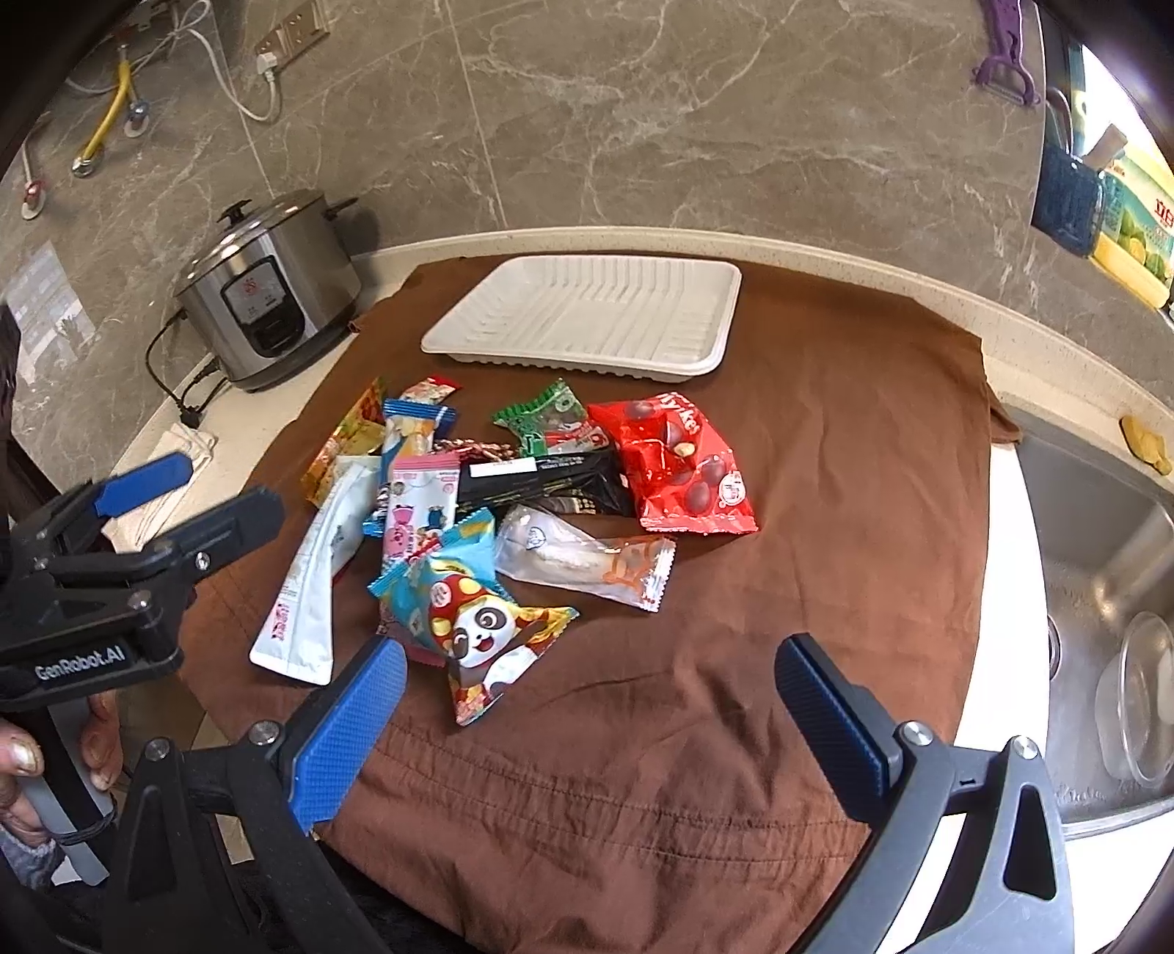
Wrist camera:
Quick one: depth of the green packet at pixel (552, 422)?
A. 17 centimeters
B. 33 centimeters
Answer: B
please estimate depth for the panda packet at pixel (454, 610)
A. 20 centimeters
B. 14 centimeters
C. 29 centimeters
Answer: A
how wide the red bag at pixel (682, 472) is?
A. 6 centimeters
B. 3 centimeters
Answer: A
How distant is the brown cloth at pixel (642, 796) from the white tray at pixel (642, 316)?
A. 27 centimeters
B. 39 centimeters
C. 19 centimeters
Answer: B
